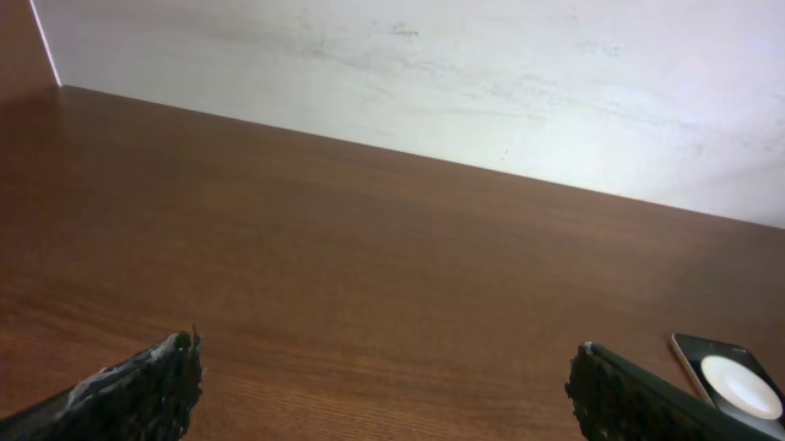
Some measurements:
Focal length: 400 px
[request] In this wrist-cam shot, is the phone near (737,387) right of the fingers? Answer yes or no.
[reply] yes
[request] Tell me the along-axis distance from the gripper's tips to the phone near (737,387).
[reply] 16 cm
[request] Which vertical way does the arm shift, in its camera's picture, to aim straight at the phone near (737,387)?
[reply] down
